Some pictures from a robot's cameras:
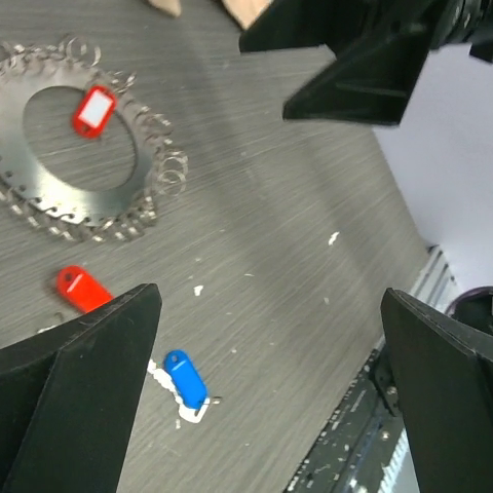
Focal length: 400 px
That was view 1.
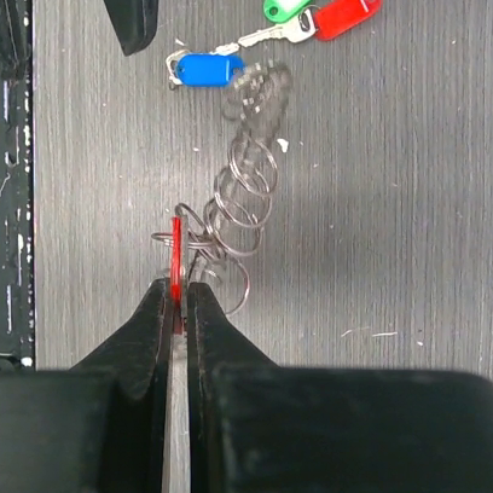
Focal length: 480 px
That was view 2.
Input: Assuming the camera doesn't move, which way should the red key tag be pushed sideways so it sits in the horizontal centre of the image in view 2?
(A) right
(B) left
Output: (B)
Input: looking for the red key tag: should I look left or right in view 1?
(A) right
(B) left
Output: (B)
